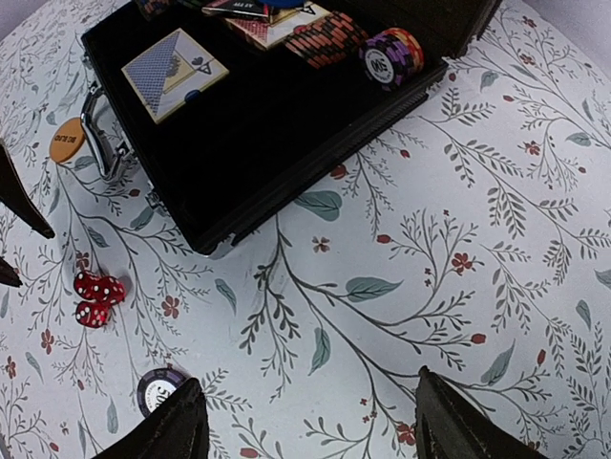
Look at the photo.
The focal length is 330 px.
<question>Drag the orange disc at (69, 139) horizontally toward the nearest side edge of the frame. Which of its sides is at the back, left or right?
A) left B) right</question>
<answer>B) right</answer>
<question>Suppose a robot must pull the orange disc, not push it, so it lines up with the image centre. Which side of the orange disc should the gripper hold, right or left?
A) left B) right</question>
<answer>B) right</answer>
